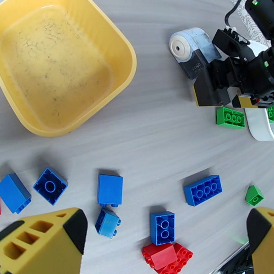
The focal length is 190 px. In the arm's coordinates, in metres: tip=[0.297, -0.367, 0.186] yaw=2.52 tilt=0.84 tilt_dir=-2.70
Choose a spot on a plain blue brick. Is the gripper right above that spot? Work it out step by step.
Plain blue brick: pixel (110, 190)
Going straight down, the gripper lands at: (103, 194)
Gap right in the image ≈ 0.009 m
Gap up in the image ≈ 0.008 m
Image right, in the arm's axes = (cos(yaw), sin(yaw)) = (cos(2.52), sin(2.52)) = (-0.813, 0.582)
Image up, in the arm's axes = (-sin(yaw), cos(yaw)) = (-0.582, -0.813)
Move = gap right * image right + gap up * image up = 0.009 * (-0.813, 0.582) + 0.008 * (-0.582, -0.813) = (-0.012, -0.001) m
Target = tip + move = (0.297, -0.367) + (-0.012, -0.001) = (0.285, -0.368) m
Length of the move = sqrt((-0.012)^2 + (-0.001)^2) = 0.012 m
Lined up (within 0.02 m)? 0.012 < 0.02, so yes
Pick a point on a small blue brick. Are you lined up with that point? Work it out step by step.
Small blue brick: pixel (107, 223)
Going straight down, the gripper lands at: (103, 194)
Gap right in the image ≈ 0.002 m
Gap up in the image ≈ -0.033 m
Image right, in the arm's axes = (cos(yaw), sin(yaw)) = (cos(2.52), sin(2.52)) = (-0.813, 0.582)
Image up, in the arm's axes = (-sin(yaw), cos(yaw)) = (-0.582, -0.813)
Move = gap right * image right + gap up * image up = 0.002 * (-0.813, 0.582) + (-0.033) * (-0.582, -0.813) = (0.018, 0.028) m
Target = tip + move = (0.297, -0.367) + (0.018, 0.028) = (0.315, -0.339) m
Length of the move = sqrt(0.018^2 + 0.028^2) = 0.033 m
Lined up (within 0.02 m)? 0.033 >= 0.02, so no
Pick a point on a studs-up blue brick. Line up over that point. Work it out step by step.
Studs-up blue brick: pixel (162, 228)
Going straight down, the gripper lands at: (103, 194)
Gap right in the image ≈ 0.085 m
Gap up in the image ≈ -0.051 m
Image right, in the arm's axes = (cos(yaw), sin(yaw)) = (cos(2.52), sin(2.52)) = (-0.813, 0.582)
Image up, in the arm's axes = (-sin(yaw), cos(yaw)) = (-0.582, -0.813)
Move = gap right * image right + gap up * image up = 0.085 * (-0.813, 0.582) + (-0.051) * (-0.582, -0.813) = (-0.039, 0.091) m
Target = tip + move = (0.297, -0.367) + (-0.039, 0.091) = (0.258, -0.276) m
Length of the move = sqrt((-0.039)^2 + 0.091^2) = 0.099 m
Lined up already (within 0.02 m)? 0.099 >= 0.02, so no
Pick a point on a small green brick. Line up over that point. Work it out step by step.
Small green brick: pixel (254, 195)
Going straight down, the gripper lands at: (103, 194)
Gap right in the image ≈ 0.301 m
Gap up in the image ≈ -0.022 m
Image right, in the arm's axes = (cos(yaw), sin(yaw)) = (cos(2.52), sin(2.52)) = (-0.813, 0.582)
Image up, in the arm's axes = (-sin(yaw), cos(yaw)) = (-0.582, -0.813)
Move = gap right * image right + gap up * image up = 0.301 * (-0.813, 0.582) + (-0.022) * (-0.582, -0.813) = (-0.232, 0.193) m
Target = tip + move = (0.297, -0.367) + (-0.232, 0.193) = (0.065, -0.174) m
Length of the move = sqrt((-0.232)^2 + 0.193^2) = 0.302 m
Lined up already (within 0.02 m)? 0.302 >= 0.02, so no
